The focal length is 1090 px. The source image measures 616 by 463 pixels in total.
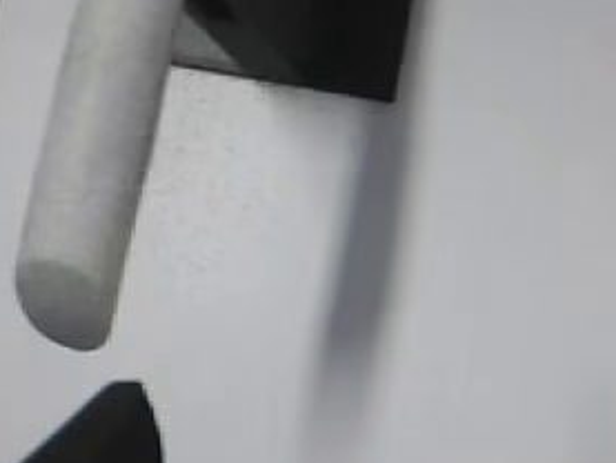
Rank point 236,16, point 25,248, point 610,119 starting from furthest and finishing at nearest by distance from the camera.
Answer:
1. point 610,119
2. point 236,16
3. point 25,248

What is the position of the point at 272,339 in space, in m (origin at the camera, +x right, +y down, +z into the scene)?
(-0.011, 0.034, 0.350)

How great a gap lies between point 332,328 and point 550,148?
0.295 ft

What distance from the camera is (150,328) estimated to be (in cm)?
35.6

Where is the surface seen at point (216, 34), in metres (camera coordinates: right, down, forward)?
(-0.024, -0.053, 0.301)

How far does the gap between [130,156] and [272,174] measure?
0.143 m

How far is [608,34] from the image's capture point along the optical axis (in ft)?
1.117

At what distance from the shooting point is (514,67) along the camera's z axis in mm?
344

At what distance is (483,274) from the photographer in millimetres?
341

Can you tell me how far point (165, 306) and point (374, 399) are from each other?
7.3cm

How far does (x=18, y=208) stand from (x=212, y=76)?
0.075 meters

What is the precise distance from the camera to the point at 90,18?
8.48 inches

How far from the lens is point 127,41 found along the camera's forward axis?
21.4 centimetres

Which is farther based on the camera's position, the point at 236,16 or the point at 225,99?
the point at 225,99

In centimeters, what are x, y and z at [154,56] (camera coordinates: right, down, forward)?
(-3.0, -3.4, 21.8)

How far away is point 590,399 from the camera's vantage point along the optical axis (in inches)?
13.09

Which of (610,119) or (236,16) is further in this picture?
(610,119)

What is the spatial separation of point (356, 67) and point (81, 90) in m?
0.151

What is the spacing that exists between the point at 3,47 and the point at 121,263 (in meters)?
0.182

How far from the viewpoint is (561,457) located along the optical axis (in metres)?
0.333

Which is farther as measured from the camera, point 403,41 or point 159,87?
point 403,41

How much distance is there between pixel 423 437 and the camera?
1.115ft

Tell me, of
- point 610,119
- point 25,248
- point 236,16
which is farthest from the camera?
point 610,119
